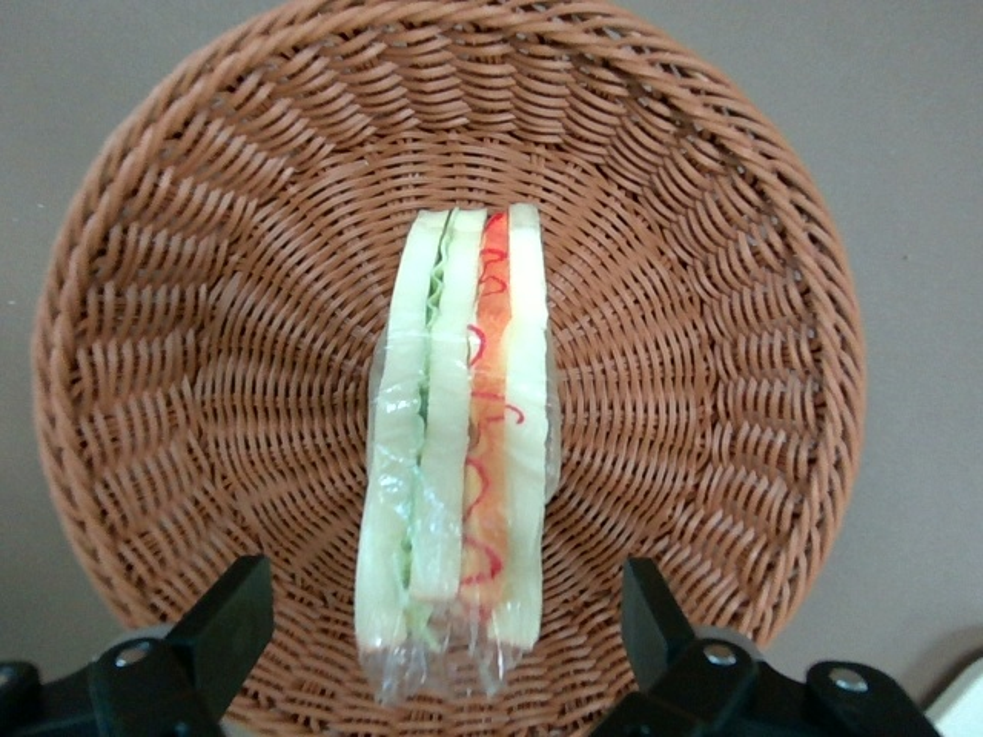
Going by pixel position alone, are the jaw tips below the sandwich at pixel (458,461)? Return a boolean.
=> true
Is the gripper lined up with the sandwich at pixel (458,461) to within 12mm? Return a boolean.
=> false
